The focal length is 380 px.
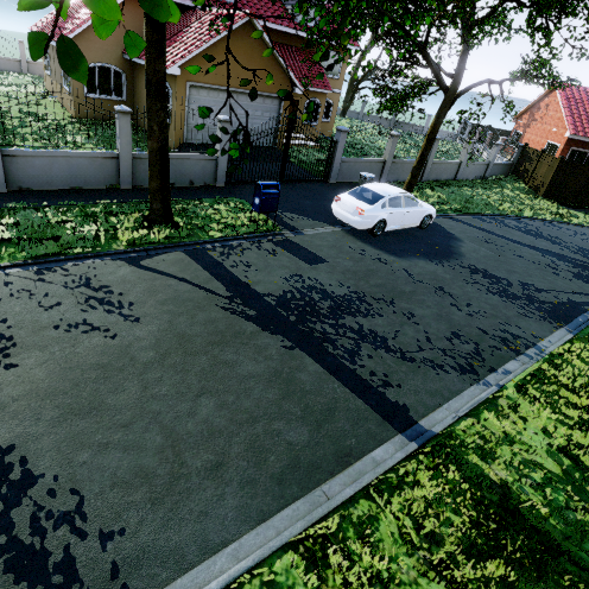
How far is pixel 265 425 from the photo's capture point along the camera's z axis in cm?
565

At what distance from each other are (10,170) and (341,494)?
37.7 ft

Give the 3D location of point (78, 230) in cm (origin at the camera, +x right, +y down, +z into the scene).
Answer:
(-537, -161, 931)

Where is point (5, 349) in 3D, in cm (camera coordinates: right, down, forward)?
(-444, 82, 588)

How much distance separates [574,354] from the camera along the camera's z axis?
8.76m

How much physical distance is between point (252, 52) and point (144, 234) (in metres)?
11.6

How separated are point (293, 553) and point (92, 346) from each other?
14.1ft

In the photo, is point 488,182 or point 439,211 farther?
point 488,182

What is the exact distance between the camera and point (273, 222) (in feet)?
40.1

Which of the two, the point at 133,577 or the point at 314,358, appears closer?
the point at 133,577

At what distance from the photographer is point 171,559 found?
4096 millimetres

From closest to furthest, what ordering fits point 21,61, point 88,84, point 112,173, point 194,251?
point 194,251
point 112,173
point 88,84
point 21,61

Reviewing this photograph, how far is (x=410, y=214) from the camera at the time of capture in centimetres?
1344

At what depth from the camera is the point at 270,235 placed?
1143 centimetres

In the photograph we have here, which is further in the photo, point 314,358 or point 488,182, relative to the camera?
point 488,182

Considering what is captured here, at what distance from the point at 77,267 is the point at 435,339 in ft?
25.8

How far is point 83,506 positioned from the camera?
14.2ft

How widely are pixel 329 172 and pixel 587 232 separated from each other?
13.3m

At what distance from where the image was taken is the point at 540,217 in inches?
769

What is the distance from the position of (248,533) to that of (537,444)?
15.6 feet

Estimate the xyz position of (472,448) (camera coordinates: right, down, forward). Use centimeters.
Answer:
(269, 230, 600)

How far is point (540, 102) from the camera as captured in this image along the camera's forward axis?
102ft

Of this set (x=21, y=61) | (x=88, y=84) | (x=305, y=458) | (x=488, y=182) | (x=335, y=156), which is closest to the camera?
(x=305, y=458)
